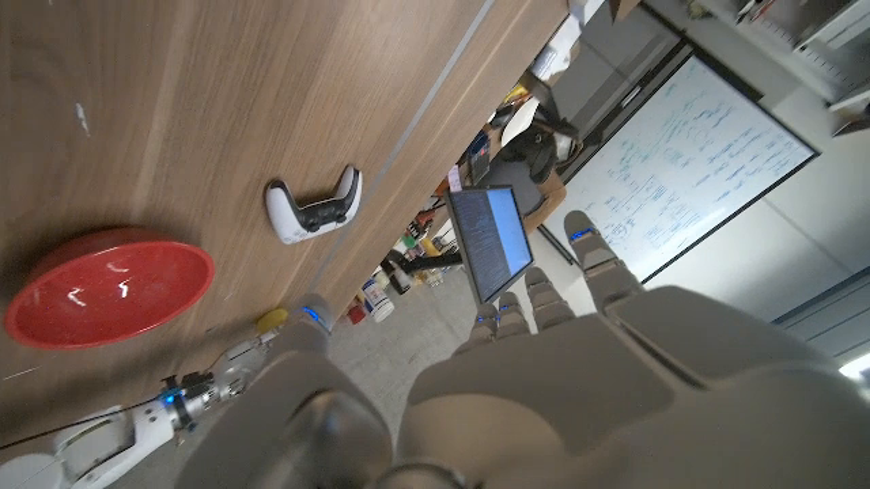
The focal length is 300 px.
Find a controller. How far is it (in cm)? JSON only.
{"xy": [314, 209], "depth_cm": 47.0}
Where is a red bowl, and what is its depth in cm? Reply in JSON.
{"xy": [108, 288], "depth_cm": 36.2}
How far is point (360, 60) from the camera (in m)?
0.38
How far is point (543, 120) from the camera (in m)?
1.54
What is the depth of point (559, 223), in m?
2.12
